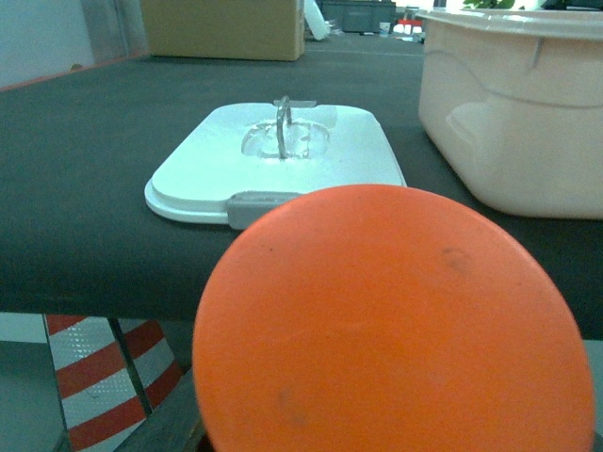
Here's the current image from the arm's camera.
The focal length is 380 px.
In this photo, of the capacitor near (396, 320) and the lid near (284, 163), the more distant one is the lid.
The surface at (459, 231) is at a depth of 2.9 inches.
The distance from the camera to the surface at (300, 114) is 21.4 inches.
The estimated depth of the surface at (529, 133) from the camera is 10.4 inches.
